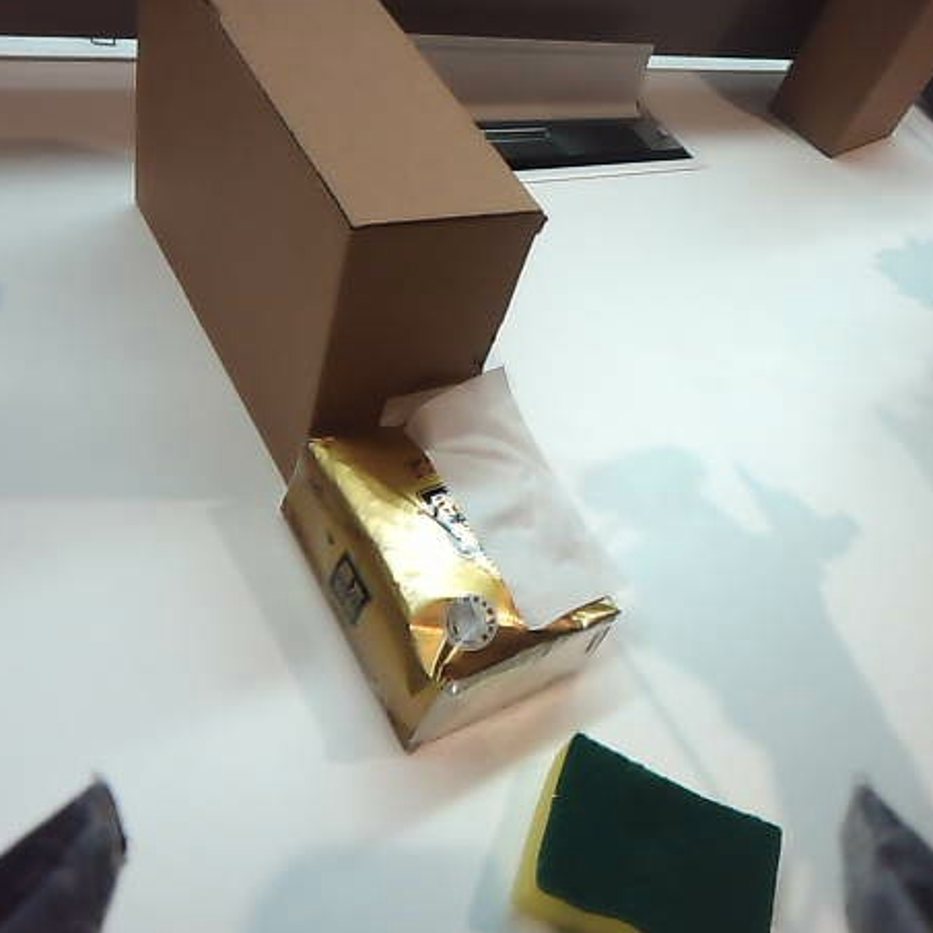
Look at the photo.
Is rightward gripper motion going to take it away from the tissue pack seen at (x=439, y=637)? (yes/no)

Yes.

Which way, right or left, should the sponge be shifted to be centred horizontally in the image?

left

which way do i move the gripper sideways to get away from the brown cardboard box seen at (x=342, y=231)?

right

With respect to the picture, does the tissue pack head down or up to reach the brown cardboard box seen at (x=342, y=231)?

up

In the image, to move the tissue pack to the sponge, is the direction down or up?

down

